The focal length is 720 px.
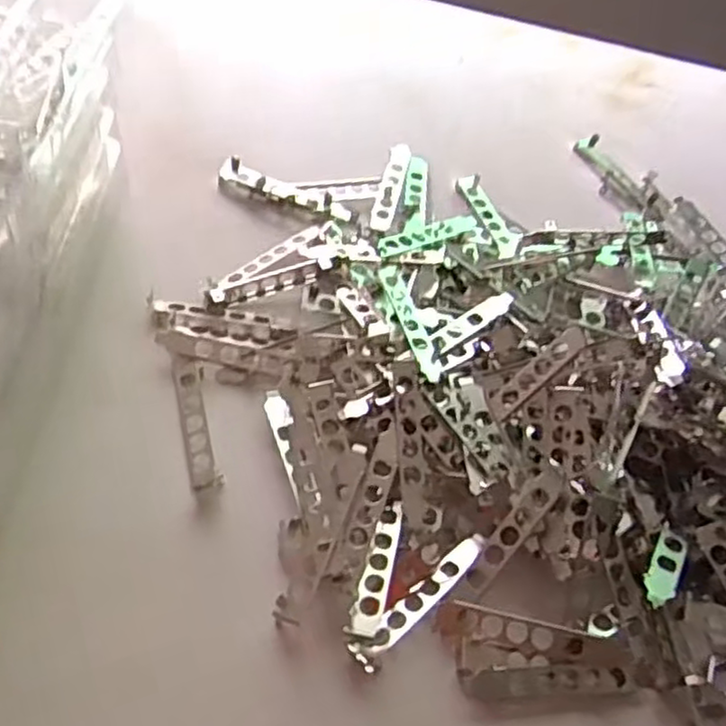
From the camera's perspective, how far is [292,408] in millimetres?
506

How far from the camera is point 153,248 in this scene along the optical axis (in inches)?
22.74

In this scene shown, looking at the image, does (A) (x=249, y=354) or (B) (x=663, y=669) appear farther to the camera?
(A) (x=249, y=354)

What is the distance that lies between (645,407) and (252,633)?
0.987 ft

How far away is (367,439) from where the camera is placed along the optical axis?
50.0 cm

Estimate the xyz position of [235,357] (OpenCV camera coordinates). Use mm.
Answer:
(-94, -4, 528)

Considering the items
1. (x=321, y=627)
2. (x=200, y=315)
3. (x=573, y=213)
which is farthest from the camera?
(x=573, y=213)

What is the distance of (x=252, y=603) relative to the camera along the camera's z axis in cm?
44.5

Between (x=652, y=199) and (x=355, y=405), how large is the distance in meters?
0.400

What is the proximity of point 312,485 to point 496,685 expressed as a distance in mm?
167

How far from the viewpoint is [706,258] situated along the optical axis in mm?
653

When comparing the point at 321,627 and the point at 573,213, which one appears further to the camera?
the point at 573,213

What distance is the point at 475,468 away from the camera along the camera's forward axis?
478 mm

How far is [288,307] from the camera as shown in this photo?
0.568 metres

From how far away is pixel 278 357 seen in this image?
20.93 inches

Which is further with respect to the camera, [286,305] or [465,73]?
[465,73]

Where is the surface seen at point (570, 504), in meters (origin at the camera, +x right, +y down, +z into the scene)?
(0.139, 0.095, 0.479)

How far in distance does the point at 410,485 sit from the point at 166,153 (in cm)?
37.9

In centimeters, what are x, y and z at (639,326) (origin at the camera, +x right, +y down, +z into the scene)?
(21.3, -2.8, 55.3)

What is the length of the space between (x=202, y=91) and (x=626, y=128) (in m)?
0.465

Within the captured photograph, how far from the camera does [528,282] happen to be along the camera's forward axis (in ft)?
1.925

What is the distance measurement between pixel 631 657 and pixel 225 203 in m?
0.472

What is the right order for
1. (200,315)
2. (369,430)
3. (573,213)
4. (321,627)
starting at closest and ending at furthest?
1. (321,627)
2. (369,430)
3. (200,315)
4. (573,213)
